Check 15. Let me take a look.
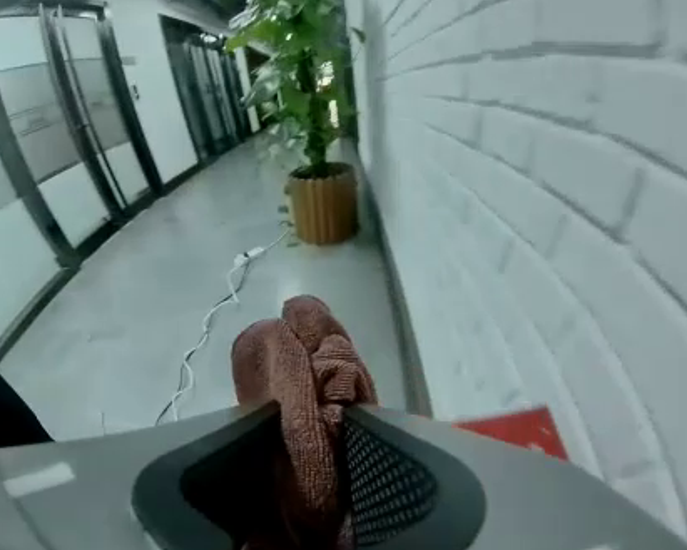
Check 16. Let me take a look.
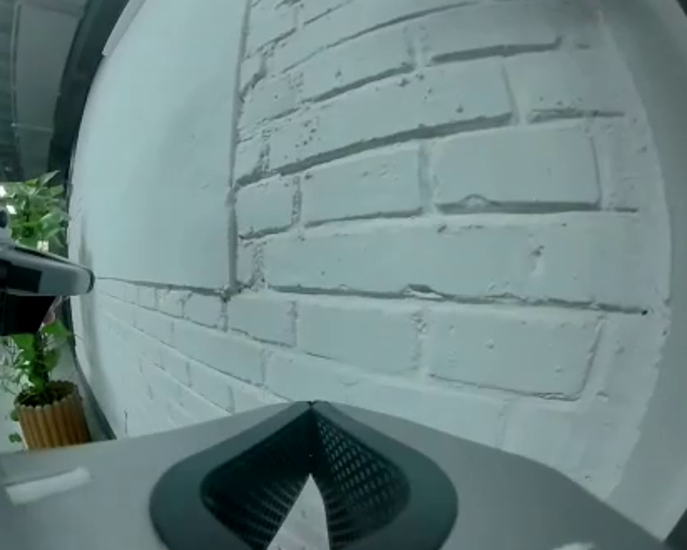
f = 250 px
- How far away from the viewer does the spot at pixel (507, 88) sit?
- Measured from the camera, the spot at pixel (507, 88) is 6 inches away.
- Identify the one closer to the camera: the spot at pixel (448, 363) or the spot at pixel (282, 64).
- For the spot at pixel (448, 363) versus the spot at pixel (282, 64), closer to the camera is the spot at pixel (448, 363).
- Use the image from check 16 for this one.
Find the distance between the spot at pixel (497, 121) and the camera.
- The distance between the lens and the spot at pixel (497, 121) is 6 inches.
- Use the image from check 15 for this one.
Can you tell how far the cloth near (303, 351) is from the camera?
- The depth of the cloth near (303, 351) is 4 inches.
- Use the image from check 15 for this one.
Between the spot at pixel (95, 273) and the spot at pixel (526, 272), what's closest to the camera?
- Between the spot at pixel (95, 273) and the spot at pixel (526, 272), the lens is nearest to the spot at pixel (526, 272).
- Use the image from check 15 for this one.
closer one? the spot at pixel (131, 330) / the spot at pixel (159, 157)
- In the comparison between the spot at pixel (131, 330) and the spot at pixel (159, 157), the closer to the camera is the spot at pixel (131, 330).
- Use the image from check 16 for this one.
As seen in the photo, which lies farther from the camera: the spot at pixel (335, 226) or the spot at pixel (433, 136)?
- Ranking the spot at pixel (335, 226) and the spot at pixel (433, 136) by depth, the farther comes out as the spot at pixel (335, 226).
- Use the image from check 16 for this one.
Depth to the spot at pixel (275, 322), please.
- Judging by eye, the spot at pixel (275, 322) is 10 inches from the camera.
